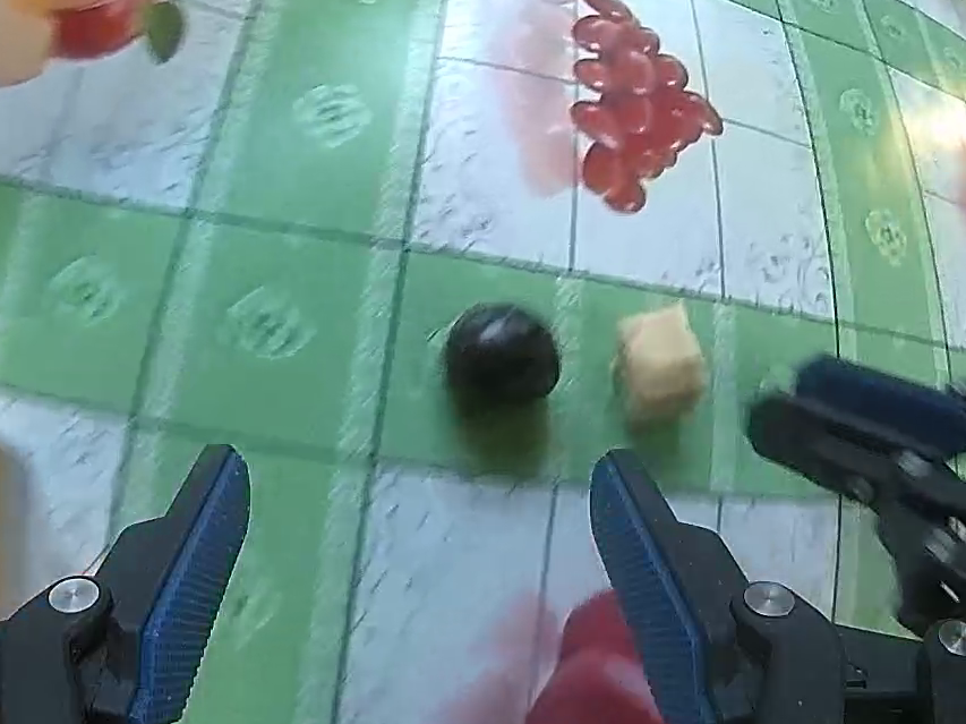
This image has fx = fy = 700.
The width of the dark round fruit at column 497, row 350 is 2.7 cm.
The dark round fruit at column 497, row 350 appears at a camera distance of 16.2 cm.
